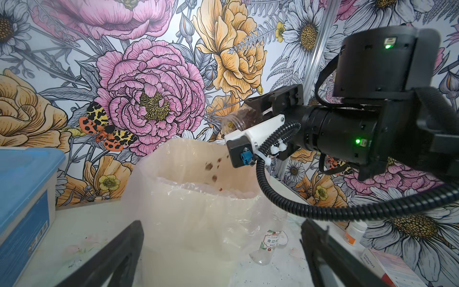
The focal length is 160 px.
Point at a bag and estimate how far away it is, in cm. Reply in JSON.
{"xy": [198, 202], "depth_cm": 22.1}
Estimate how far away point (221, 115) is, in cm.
67.7
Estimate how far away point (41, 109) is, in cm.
40.5
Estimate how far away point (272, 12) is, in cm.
63.9
